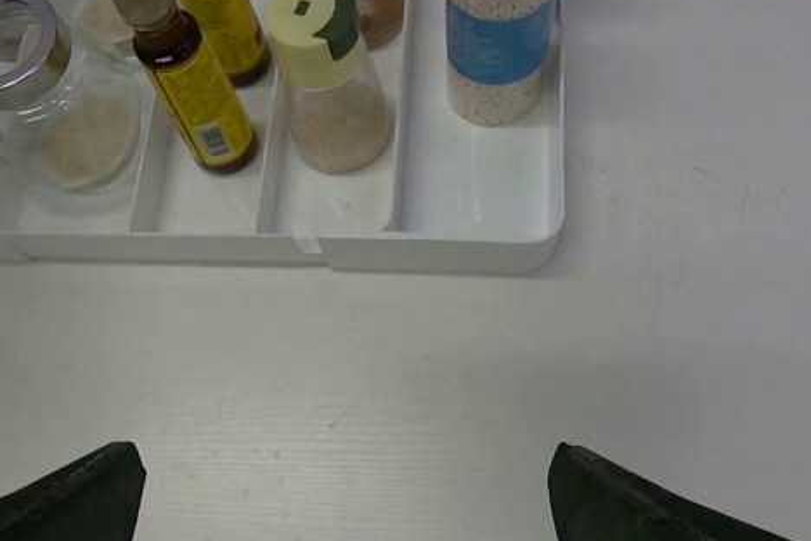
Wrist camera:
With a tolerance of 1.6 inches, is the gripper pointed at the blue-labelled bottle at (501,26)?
No
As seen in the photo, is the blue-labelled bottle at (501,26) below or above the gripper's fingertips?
Above
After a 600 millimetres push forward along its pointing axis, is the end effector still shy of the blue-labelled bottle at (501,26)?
No
